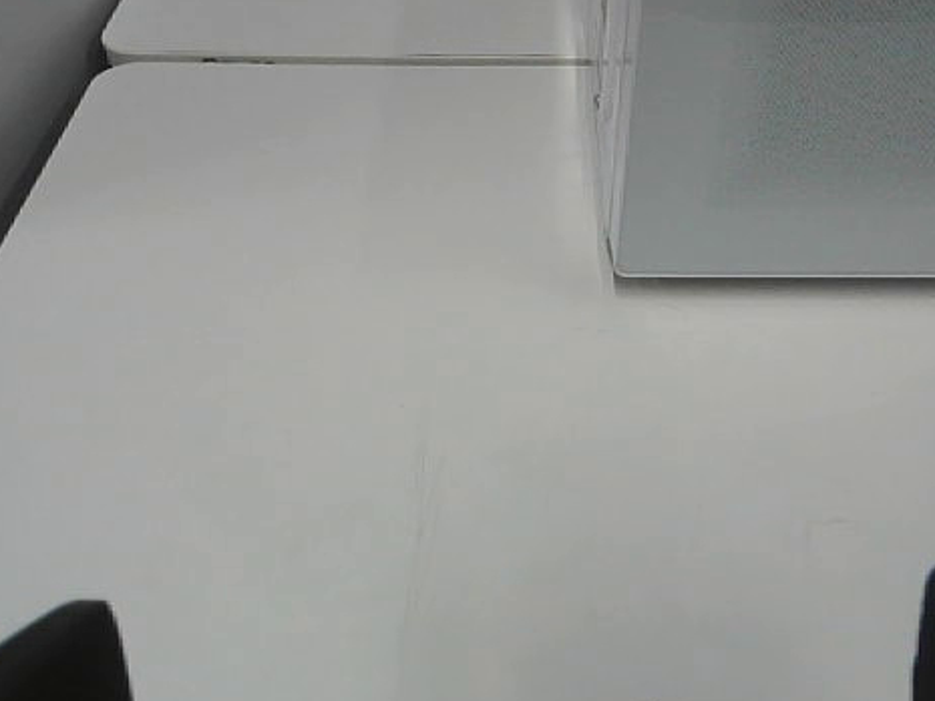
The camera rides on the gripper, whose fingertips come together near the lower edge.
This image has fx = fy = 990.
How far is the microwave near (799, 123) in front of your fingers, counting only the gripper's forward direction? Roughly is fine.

36 cm

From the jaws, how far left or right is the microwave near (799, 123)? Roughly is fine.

right by 13 cm

